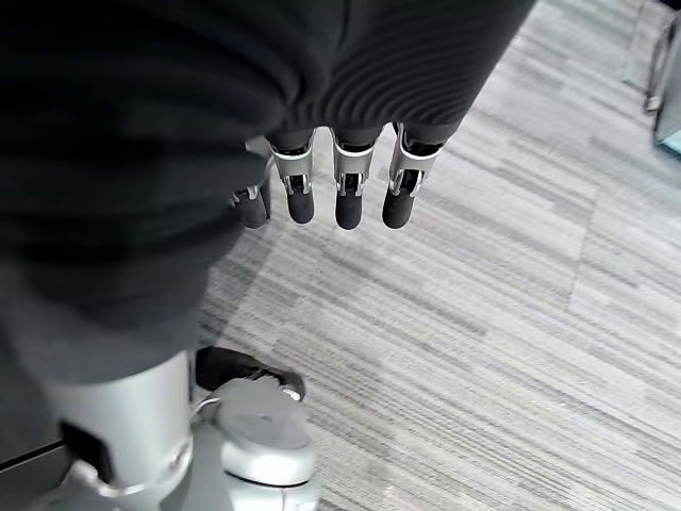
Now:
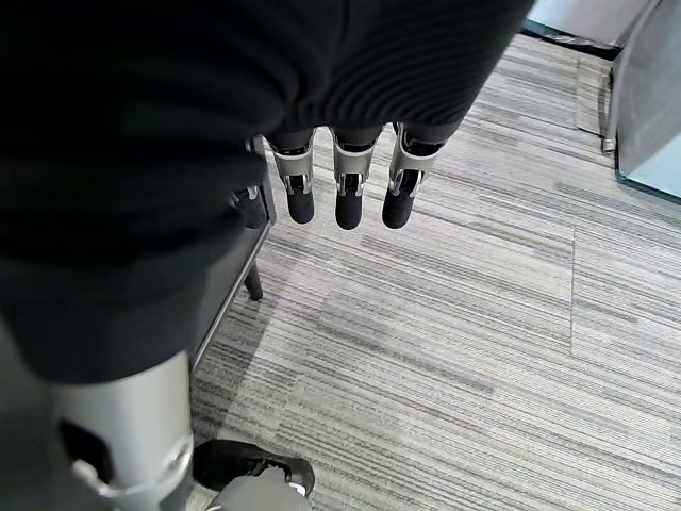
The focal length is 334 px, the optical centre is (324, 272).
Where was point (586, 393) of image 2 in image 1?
[574, 347]
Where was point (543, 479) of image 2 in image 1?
[517, 417]
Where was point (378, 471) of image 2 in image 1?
[365, 391]
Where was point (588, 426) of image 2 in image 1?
[569, 376]
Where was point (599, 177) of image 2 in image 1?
[636, 137]
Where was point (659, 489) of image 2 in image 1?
[623, 439]
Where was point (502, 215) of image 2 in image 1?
[529, 164]
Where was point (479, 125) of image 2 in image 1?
[523, 61]
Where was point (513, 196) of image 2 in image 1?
[544, 145]
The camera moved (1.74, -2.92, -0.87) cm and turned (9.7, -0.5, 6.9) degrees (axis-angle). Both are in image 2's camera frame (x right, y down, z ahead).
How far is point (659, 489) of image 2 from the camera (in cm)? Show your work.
Same point in image 1: (623, 439)
Lens distortion: too large to triangulate
Estimated depth ≈ 50.9 cm
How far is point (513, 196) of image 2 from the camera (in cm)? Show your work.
Same point in image 1: (544, 145)
Lens distortion: small
Without the rotation = (544, 145) rotated by (-9.7, 0.5, -6.9) degrees = (523, 182)
Disparity in y = 182 - 196 = -14 px
Pixels from centre = 182 - 272 = -90 px
Depth = (focal length × move down - pixels from centre × move ahead) / disparity = (334 × (-2.92) - (-90) × (-0.87)) / (-14) = (-975.28 - 78.3) / (-14) = -1053.58 / (-14) = 75.3 cm
